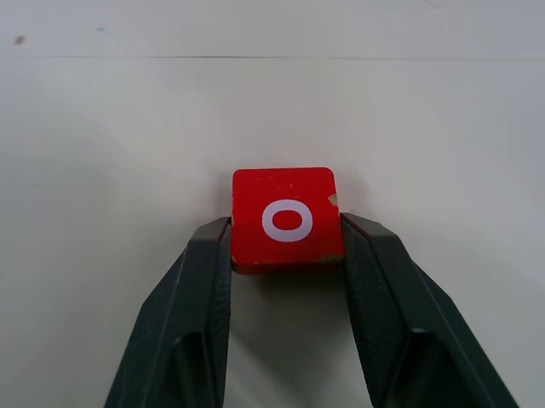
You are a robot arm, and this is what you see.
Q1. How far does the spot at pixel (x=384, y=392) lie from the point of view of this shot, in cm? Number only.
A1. 6.5

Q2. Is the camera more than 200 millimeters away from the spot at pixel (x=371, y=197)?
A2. No

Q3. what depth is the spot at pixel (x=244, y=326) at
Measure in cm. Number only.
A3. 9.4

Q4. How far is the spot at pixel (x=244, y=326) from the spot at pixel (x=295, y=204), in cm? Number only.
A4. 3.7

